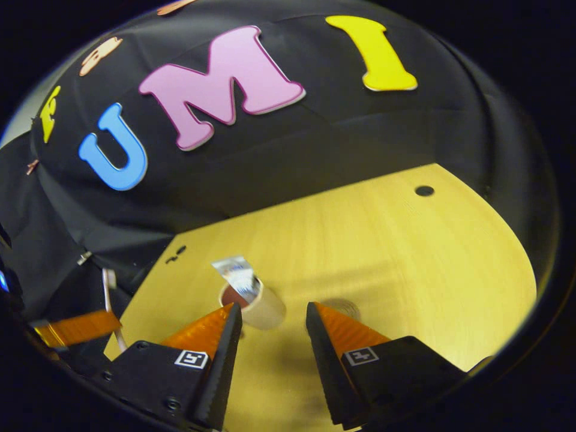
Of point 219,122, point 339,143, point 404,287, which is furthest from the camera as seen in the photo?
point 339,143

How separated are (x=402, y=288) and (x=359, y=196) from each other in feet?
1.048

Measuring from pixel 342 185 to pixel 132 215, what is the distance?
0.846 meters

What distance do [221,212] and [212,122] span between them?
0.360 metres

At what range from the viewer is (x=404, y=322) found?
7.70 inches

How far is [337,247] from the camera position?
0.385 meters

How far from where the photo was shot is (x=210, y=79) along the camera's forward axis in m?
0.317

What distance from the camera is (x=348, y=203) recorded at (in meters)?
0.502

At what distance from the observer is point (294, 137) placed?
0.460 metres

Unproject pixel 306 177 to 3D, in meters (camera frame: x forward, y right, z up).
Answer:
(0.557, 0.057, 0.129)

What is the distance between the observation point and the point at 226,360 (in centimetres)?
6.9

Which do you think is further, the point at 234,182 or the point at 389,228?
the point at 234,182

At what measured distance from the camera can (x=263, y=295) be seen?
24.4 cm

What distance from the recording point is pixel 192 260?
0.573m

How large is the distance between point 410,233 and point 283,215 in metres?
0.365

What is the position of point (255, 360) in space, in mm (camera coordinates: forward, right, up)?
(222, -41, -259)

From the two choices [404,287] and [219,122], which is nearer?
[404,287]

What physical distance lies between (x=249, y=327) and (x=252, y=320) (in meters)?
0.070

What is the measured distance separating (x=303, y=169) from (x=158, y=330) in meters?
0.648

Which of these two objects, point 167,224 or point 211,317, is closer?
point 211,317

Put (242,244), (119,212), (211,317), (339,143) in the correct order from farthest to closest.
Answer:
(119,212) → (242,244) → (339,143) → (211,317)

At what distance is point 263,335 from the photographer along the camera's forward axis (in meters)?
0.264

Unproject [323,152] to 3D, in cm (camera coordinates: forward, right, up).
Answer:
(49.4, 10.0, 19.6)
